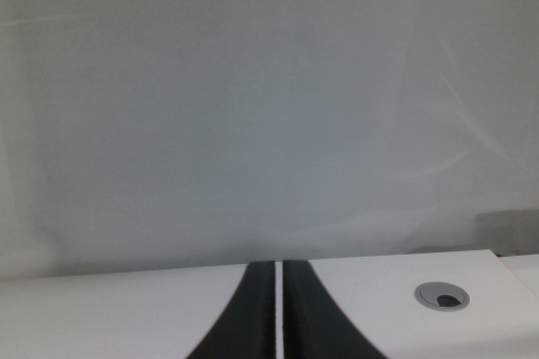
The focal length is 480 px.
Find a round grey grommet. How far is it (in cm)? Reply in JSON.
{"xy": [442, 296], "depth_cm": 54.6}
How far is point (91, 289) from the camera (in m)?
0.597
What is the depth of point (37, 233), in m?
0.625
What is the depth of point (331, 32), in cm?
56.8
